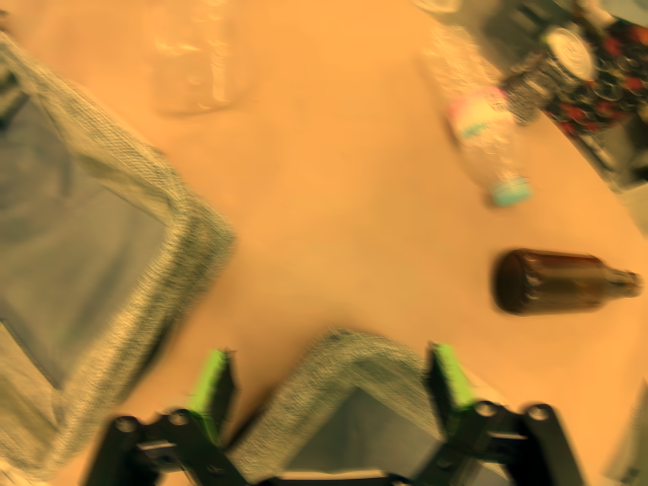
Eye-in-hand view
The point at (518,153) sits 27.1 centimeters from the camera.
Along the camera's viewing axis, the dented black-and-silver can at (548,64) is 22.8 centimeters out.
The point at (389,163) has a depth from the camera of 29.2 centimeters.
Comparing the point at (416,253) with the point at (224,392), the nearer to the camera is the point at (224,392).
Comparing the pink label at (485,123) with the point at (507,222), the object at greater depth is the point at (507,222).
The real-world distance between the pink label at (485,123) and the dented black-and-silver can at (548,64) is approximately 7.8 centimeters.
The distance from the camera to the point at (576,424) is 28.5 centimeters.
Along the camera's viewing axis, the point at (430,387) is 12.8 centimeters out.
